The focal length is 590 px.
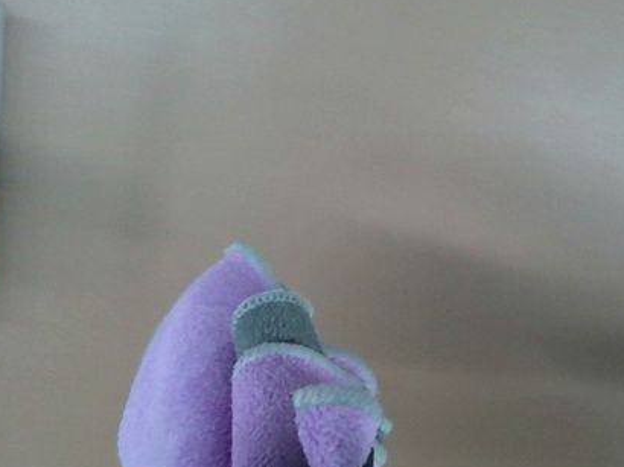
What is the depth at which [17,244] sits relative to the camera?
1.703 ft

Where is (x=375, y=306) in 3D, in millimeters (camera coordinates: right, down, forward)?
(58, 67, 531)

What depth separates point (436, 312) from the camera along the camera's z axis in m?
0.532

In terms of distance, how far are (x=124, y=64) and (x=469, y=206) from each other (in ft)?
0.989

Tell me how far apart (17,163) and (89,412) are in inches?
9.08

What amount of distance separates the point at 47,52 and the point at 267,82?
16.5 cm

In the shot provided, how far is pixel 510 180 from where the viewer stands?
50.2cm

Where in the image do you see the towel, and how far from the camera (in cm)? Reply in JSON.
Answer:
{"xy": [227, 408], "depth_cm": 18.3}

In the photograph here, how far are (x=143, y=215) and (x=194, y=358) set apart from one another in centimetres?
34.4

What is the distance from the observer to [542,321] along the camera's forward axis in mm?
534

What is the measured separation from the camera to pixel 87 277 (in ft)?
1.727

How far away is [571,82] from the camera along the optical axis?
48.1 cm

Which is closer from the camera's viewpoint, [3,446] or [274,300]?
[274,300]

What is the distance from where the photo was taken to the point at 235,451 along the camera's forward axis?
0.168 metres

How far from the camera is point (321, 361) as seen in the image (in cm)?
16.4

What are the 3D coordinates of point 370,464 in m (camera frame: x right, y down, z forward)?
(0.015, 0.058, 0.142)

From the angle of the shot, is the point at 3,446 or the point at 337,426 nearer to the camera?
the point at 337,426

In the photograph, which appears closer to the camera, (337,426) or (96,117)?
(337,426)
